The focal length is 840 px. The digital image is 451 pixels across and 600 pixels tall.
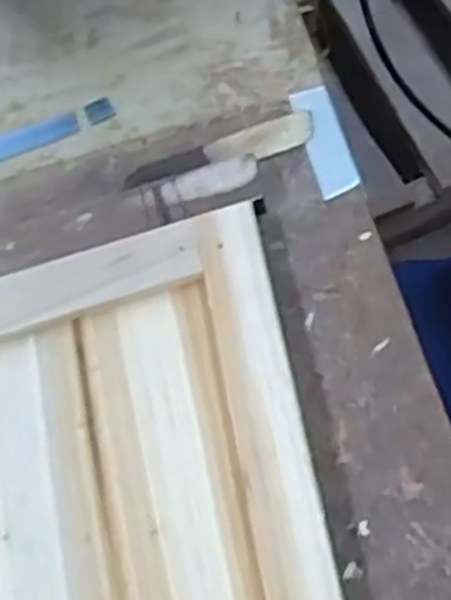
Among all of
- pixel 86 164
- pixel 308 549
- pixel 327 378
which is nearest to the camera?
pixel 308 549

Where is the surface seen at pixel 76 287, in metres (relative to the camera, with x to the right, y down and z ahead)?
(-0.066, -0.007, 0.392)

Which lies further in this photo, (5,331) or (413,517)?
(5,331)

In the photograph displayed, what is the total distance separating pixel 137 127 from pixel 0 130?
7.5 centimetres

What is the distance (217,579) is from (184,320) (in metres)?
0.10

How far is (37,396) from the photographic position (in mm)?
389

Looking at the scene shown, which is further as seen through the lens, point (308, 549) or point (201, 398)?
point (201, 398)

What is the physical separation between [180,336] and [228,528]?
0.08 metres

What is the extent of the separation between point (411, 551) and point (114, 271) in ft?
0.56

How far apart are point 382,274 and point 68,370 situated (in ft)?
0.48

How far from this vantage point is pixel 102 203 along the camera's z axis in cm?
40.7

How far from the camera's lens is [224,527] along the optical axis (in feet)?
1.18

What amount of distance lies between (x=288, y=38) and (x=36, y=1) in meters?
0.15

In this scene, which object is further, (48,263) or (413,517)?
(48,263)

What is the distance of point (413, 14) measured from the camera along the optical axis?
3.927 feet

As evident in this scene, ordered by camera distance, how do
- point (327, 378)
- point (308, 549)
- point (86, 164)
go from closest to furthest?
point (308, 549) → point (327, 378) → point (86, 164)

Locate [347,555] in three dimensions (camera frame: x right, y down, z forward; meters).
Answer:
(0.049, 0.099, 0.353)

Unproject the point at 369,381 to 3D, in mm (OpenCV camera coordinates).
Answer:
(62, 34, 371)

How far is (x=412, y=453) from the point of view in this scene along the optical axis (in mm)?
360

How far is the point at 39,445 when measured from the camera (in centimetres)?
38.2

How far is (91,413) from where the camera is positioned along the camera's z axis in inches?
15.11

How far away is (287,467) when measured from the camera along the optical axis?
0.35 metres

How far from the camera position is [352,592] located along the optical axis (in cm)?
34.7
